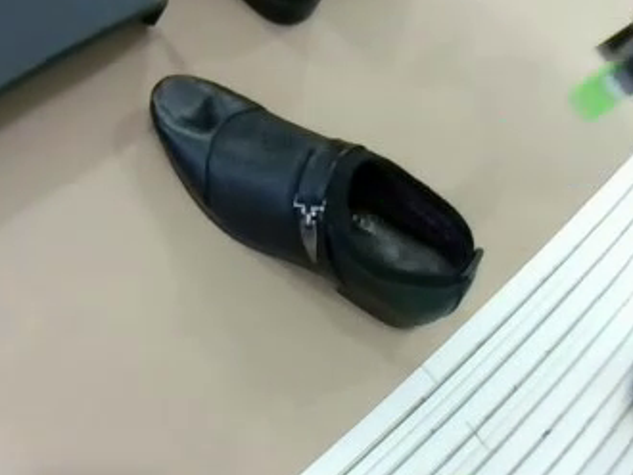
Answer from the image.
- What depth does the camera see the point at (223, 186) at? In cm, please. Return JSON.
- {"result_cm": 49.2}
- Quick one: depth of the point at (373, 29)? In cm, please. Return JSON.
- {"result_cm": 63.0}
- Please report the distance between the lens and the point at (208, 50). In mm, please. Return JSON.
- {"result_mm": 573}
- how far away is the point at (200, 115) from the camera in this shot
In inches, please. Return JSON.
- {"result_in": 19.9}
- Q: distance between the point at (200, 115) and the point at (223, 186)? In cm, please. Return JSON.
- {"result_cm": 5.9}
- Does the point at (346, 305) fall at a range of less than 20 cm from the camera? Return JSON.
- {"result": false}
